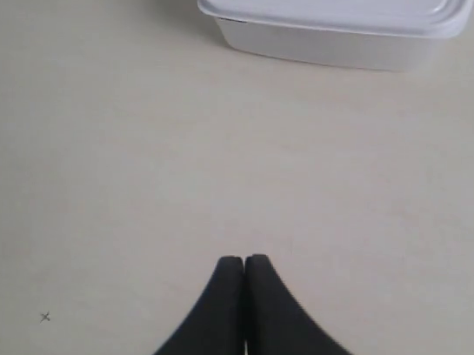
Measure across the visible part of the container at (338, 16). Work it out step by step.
Actual span ≈ 18.0 cm
Edge pixels: (216, 23), (466, 23)
Span in pixels = 466 - 216 = 250 px
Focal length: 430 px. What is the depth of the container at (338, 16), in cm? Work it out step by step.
Distance = focal length * actual span / span in pixels = 430 * 18.0 / 250 = 31.0 cm
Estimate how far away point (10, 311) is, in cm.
36.1
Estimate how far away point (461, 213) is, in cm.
30.9
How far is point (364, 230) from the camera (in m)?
0.319
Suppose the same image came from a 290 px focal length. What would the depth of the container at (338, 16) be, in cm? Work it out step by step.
Distance = focal length * actual span / span in pixels = 290 * 18.0 / 250 = 20.9 cm
